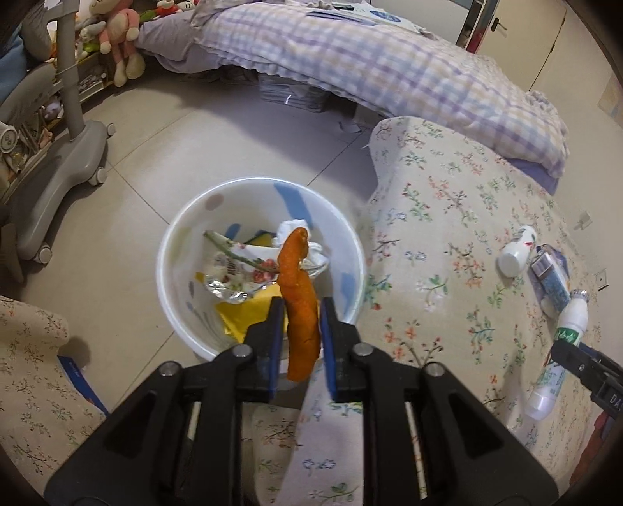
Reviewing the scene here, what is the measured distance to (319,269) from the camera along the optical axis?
26.1 cm

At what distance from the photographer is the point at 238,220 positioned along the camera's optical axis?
0.919ft

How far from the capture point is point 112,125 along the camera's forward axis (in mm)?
649

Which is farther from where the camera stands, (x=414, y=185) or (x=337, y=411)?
(x=414, y=185)

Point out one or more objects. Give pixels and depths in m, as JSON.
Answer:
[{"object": "bin", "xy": [168, 249], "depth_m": 0.185}, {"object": "orange peel", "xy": [298, 296], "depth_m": 0.114}]

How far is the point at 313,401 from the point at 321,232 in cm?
16.9

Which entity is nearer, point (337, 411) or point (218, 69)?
point (337, 411)

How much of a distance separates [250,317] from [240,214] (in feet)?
0.39

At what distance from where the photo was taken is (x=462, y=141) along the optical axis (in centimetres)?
31.7

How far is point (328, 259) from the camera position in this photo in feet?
0.85

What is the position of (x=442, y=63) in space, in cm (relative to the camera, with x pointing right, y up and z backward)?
(30.5, 39.6, -33.9)

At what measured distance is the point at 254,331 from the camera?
0.293 feet

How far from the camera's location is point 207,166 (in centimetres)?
63.4

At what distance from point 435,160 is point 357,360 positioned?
32.2 cm

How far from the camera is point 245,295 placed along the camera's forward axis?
0.822 ft

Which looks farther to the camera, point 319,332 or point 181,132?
point 181,132

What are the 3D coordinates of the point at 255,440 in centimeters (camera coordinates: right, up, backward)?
(-6.1, -25.3, -23.0)

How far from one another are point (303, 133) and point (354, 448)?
0.82 m
